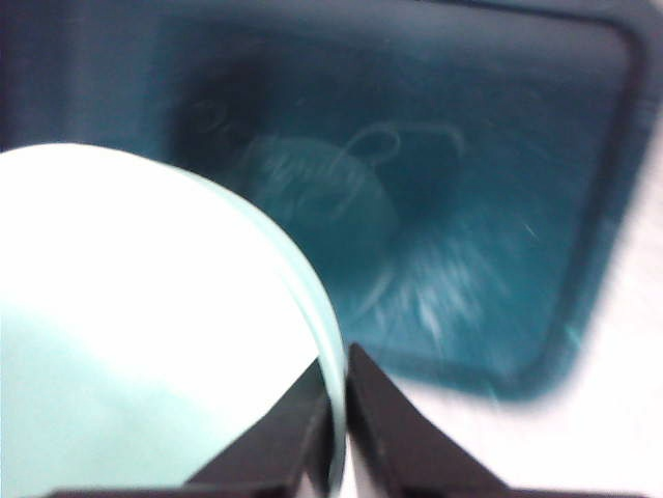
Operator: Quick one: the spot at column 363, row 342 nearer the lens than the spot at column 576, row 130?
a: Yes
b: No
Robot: b
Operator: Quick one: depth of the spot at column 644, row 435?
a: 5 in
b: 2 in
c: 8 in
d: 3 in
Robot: c
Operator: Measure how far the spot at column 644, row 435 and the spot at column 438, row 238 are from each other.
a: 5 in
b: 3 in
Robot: a
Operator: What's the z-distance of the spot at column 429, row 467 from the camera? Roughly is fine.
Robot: 3 in
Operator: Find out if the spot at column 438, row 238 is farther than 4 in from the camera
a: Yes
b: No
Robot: a
